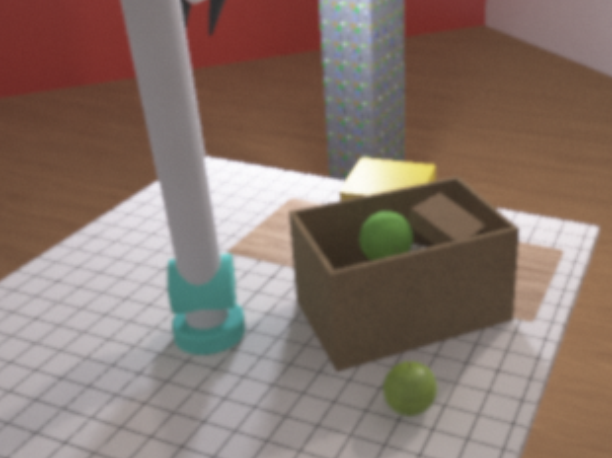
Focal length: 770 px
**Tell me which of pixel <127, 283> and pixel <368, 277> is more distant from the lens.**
Pixel <127, 283>.

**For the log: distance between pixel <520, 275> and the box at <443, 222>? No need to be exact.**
~24 cm.

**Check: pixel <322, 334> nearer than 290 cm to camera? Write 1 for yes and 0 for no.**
1

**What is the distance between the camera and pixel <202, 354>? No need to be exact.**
~119 cm.

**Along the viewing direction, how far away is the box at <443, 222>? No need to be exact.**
~116 cm.

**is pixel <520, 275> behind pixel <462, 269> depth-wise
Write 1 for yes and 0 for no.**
1

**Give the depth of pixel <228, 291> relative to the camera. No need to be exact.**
~116 cm.

